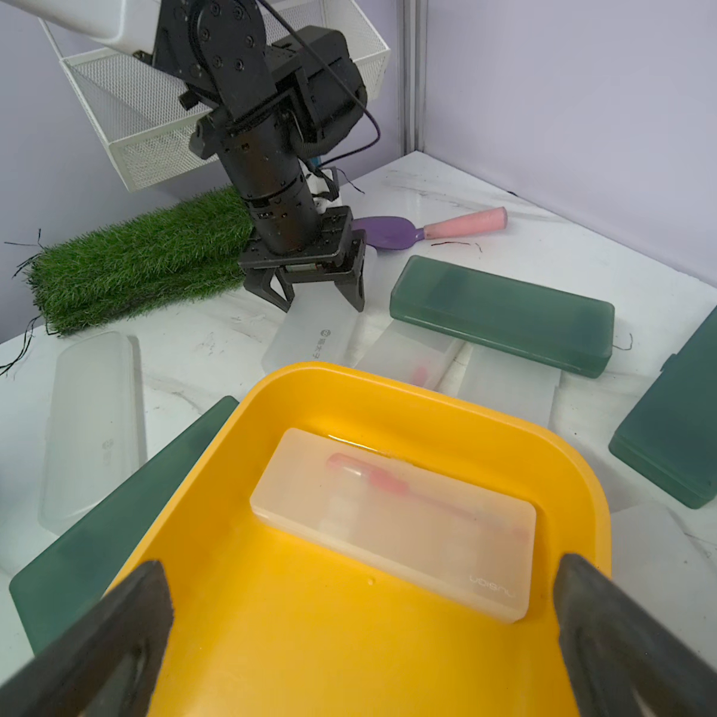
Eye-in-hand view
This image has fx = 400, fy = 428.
1. how long is the thing, the frosted pencil case
In millimeters, please. Just the number.
193
2. What's the depth of the frosted pencil case in this frame (millimeters)? Just the number.
276
3. How far does the camera sit from the yellow storage box (millimeters)? Just the number.
301
